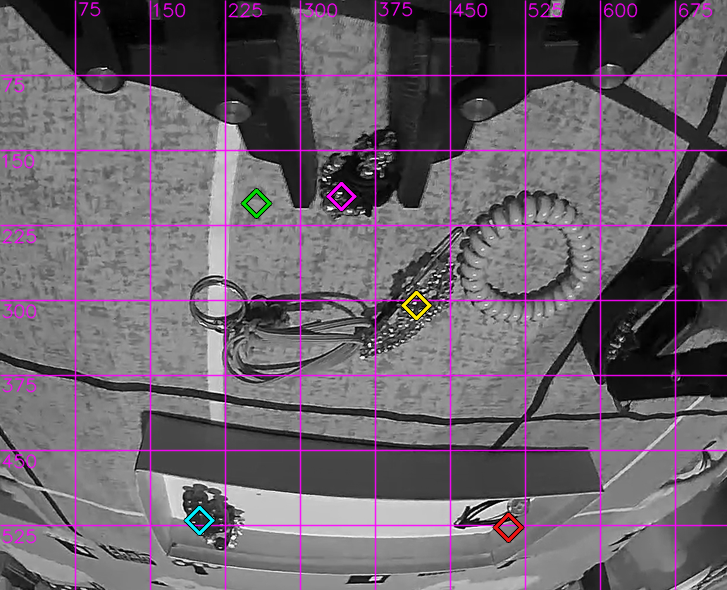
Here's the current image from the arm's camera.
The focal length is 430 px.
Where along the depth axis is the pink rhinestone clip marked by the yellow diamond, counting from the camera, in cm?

15.7 cm.

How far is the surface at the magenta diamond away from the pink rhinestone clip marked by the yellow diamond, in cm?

5.3 cm.

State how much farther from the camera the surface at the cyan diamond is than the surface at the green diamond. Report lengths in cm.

11.1 cm.

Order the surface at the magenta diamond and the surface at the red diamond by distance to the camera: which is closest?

The surface at the magenta diamond.

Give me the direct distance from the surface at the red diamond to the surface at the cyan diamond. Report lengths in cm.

24.7 cm.

